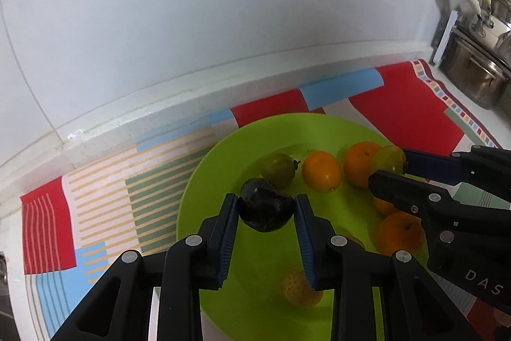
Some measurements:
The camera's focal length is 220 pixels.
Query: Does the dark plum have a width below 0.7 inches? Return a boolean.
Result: false
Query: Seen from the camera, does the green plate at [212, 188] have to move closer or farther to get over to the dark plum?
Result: closer
